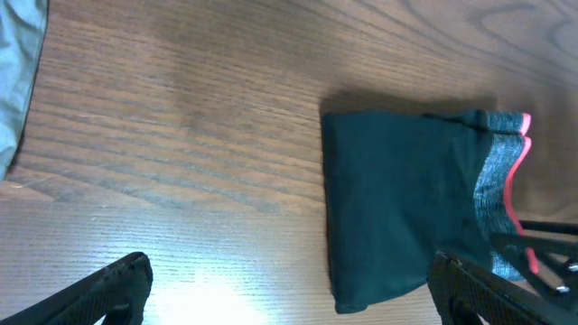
Query: Sideways adjustment for the dark garment at (406, 162)? Answer in cm.
Result: Right 12.5 centimeters.
Query: If I'm looking through this camera, how far away is the dark garment at (406, 162)? Answer in cm.
Result: Approx. 31.7 centimeters.
